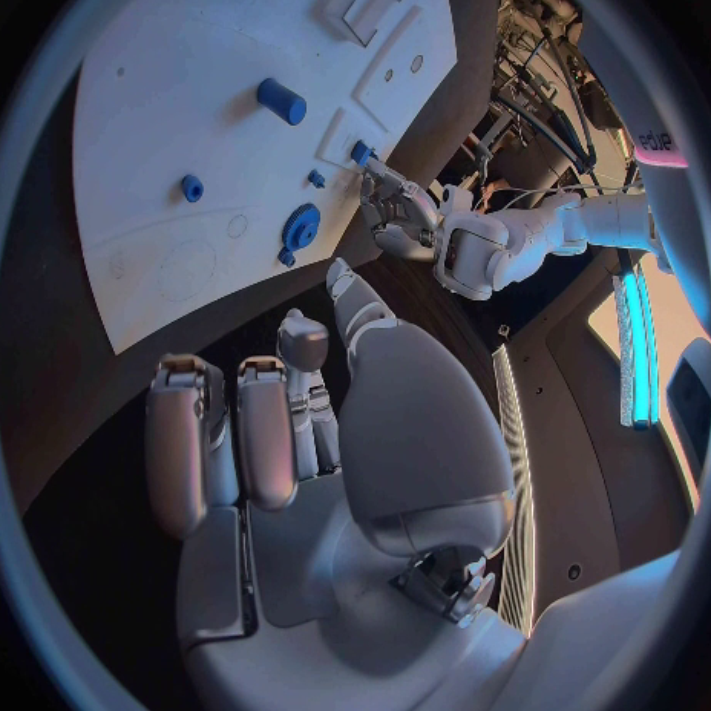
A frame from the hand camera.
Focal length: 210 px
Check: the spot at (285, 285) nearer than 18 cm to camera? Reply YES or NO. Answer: NO
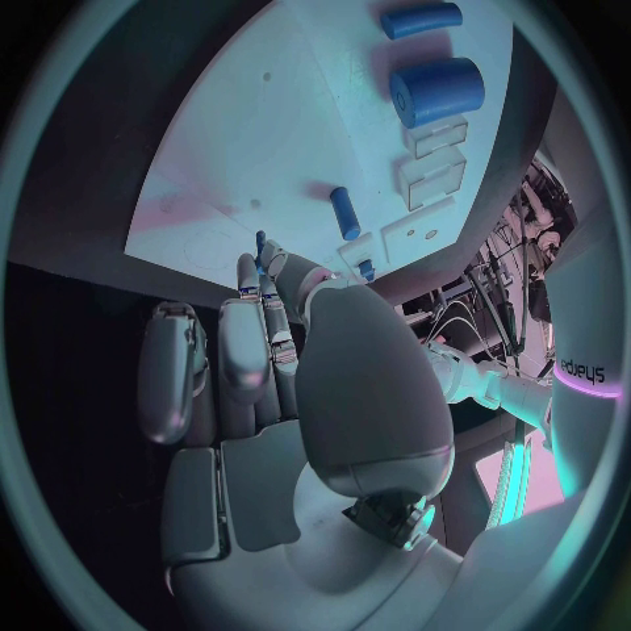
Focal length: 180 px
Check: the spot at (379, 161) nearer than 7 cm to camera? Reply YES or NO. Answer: NO
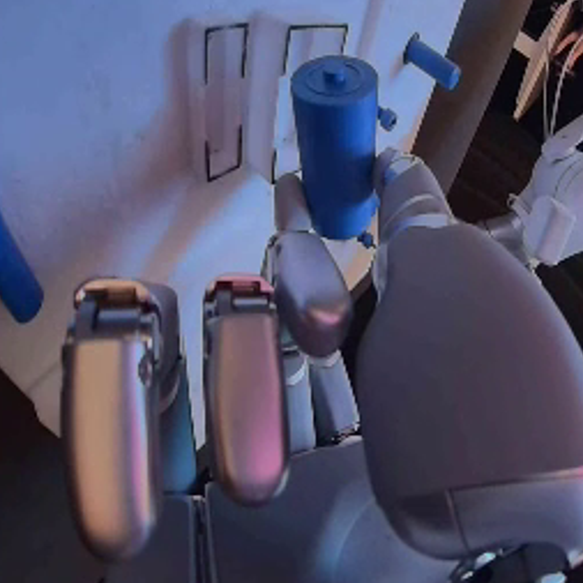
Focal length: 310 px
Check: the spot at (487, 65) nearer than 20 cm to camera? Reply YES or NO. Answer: NO
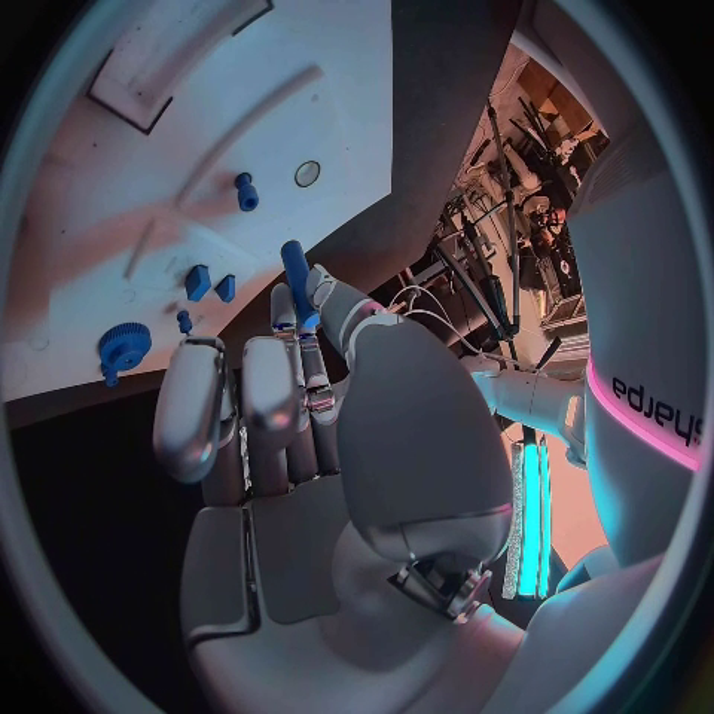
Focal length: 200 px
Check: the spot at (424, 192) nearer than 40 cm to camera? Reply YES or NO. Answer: YES
